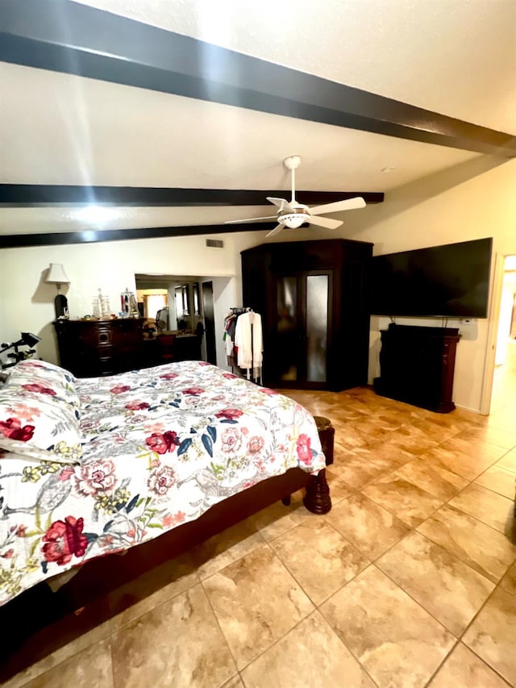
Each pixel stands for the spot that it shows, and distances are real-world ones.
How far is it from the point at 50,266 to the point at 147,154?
2617mm

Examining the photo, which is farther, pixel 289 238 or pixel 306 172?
pixel 289 238

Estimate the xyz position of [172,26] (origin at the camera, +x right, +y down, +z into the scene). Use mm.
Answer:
(-371, -1373, 1190)

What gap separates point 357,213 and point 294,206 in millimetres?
2858

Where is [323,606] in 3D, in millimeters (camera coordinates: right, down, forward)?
(326, 1302, 1364)

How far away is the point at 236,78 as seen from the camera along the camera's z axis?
1.38 meters

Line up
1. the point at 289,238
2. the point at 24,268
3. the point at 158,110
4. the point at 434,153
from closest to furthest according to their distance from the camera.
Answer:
the point at 158,110 → the point at 434,153 → the point at 24,268 → the point at 289,238

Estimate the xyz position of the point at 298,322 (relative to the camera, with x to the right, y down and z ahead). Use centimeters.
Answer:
(68, -36, 458)

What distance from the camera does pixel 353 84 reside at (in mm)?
1657

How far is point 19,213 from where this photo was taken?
2768mm

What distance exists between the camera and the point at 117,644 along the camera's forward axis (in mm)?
1232

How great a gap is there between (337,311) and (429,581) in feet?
11.1

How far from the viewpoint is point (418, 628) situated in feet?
4.15

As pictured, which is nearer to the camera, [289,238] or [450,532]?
[450,532]

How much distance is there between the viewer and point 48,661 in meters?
1.18

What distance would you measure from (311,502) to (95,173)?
10.1 feet

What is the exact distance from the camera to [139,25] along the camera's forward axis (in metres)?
1.17

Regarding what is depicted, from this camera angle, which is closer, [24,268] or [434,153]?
[434,153]

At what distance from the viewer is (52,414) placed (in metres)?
1.29

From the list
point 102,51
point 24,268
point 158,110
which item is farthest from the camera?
point 24,268

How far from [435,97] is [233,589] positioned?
10.8 feet

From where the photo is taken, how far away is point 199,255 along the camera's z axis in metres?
4.84

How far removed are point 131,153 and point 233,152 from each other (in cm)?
78
